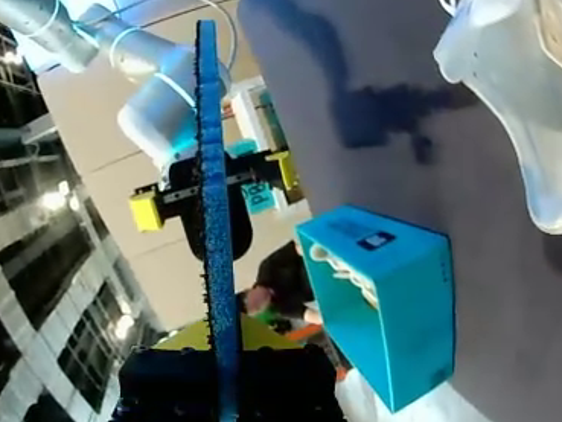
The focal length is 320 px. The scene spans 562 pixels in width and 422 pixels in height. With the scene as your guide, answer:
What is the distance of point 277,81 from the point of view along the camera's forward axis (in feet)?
2.801

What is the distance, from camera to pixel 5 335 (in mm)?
3384

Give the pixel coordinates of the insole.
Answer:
(209, 200)

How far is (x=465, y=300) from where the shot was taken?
43.0cm

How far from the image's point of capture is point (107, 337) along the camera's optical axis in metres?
6.154

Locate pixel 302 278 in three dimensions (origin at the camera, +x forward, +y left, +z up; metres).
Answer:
(2.066, -0.145, -0.434)

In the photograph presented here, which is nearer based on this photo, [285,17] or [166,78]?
[166,78]

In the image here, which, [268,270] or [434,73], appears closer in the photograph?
[434,73]

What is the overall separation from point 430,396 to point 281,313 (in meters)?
1.651

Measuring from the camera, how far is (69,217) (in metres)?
5.922

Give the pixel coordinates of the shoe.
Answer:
(530, 47)

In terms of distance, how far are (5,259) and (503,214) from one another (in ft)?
19.666

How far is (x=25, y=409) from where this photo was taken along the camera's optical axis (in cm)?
315.2

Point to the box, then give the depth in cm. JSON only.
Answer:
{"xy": [386, 308], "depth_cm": 41.7}

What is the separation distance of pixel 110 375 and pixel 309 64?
296.95 inches

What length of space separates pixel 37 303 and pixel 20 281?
1.754ft

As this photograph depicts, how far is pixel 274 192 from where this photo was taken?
1857 mm

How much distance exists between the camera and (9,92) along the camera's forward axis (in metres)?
4.386

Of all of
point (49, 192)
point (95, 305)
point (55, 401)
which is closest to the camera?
point (55, 401)

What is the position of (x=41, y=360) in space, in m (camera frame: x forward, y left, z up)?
(3.976, 3.963, -2.707)
